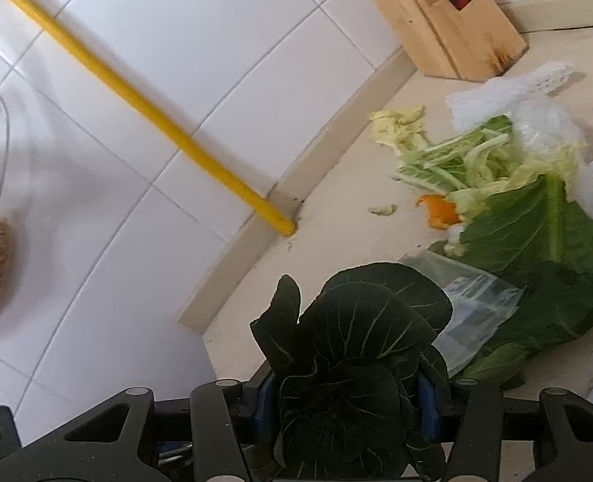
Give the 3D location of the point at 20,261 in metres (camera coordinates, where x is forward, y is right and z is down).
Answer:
(0.435, -0.352, 0.018)

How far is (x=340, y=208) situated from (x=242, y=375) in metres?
0.21

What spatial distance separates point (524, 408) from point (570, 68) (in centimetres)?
33.5

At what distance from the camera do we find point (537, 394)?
7.00 inches

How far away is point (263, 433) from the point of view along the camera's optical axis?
0.09 meters

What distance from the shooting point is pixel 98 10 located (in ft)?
1.31

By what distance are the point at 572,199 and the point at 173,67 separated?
446 millimetres

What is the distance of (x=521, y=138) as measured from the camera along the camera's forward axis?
0.23m

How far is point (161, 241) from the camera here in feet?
1.65

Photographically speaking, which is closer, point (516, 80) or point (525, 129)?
point (525, 129)

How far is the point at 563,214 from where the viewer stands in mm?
185

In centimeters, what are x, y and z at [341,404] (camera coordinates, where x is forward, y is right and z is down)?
(10.6, 1.2, 4.5)

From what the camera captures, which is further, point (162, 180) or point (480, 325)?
point (162, 180)

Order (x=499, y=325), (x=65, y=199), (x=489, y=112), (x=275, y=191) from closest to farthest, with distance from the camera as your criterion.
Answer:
1. (x=499, y=325)
2. (x=489, y=112)
3. (x=65, y=199)
4. (x=275, y=191)

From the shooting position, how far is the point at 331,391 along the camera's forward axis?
0.11 m

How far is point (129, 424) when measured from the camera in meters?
0.07

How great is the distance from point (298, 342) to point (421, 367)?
0.117 feet

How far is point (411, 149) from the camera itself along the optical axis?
0.42 metres

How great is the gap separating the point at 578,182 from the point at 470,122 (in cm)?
17.4

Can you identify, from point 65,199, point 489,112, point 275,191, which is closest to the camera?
point 489,112

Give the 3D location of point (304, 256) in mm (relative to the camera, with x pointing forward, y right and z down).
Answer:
(453, 8, 17)

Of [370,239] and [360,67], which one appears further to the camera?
[360,67]

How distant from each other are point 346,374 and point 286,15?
504 mm
